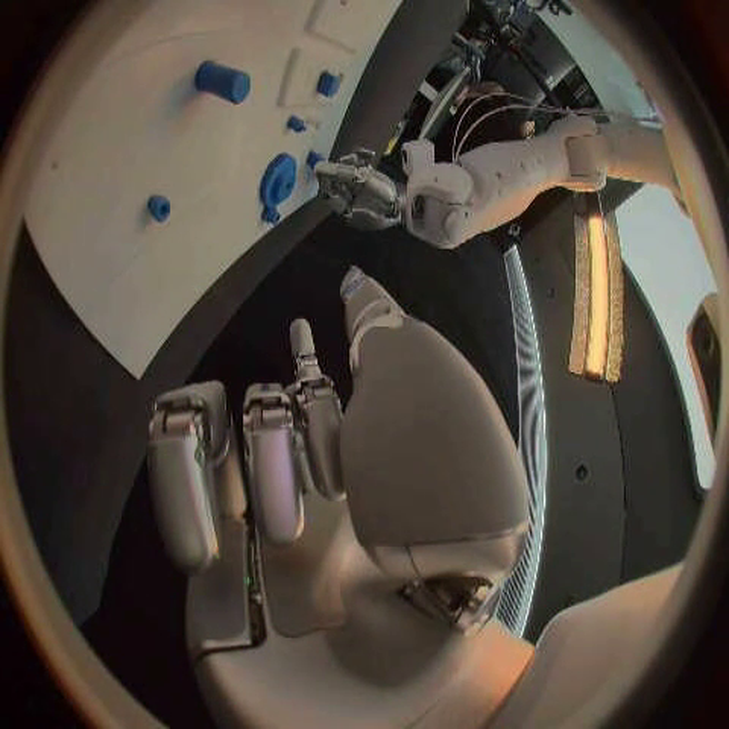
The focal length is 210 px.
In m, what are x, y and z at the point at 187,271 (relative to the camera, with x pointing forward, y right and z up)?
(0.162, -0.180, 0.079)

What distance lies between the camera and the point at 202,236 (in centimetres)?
15.8

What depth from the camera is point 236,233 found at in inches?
8.32

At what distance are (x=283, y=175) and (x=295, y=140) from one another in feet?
0.142

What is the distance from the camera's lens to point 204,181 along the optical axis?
0.120 meters

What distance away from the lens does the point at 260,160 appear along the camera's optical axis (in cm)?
16.7

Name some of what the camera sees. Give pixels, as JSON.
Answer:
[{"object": "board", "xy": [138, 227]}]

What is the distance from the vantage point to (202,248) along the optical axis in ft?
0.551

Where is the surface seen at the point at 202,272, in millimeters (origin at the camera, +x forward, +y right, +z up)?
(190, -182, 86)

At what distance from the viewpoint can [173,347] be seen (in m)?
0.205

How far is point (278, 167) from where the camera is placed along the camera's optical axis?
0.191 meters

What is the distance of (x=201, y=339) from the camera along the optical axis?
0.269 metres
